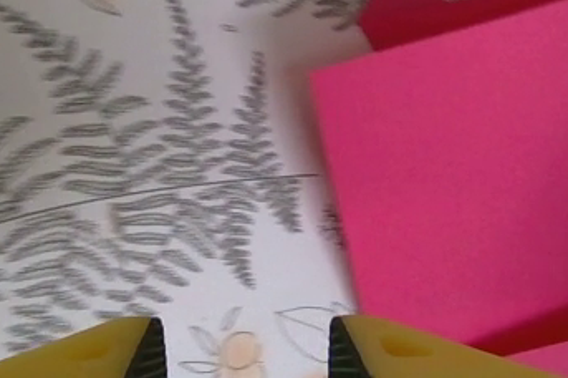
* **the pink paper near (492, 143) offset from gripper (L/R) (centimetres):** 6 right
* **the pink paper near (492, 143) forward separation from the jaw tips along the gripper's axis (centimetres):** 7
